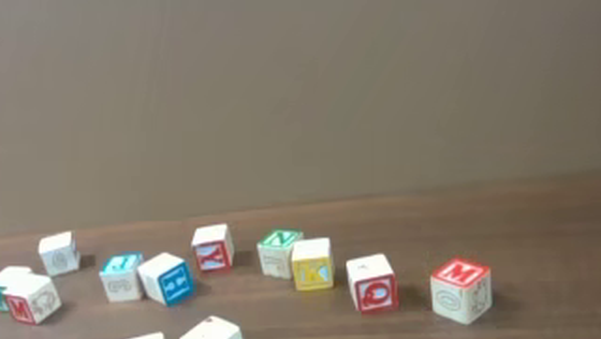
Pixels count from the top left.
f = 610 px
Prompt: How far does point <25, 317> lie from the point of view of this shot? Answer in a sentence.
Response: The depth is 503 millimetres.

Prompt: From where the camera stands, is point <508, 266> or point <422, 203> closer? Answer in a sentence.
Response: Point <508, 266> is nearer the lens.

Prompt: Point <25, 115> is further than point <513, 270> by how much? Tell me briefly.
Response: By about 189 millimetres.

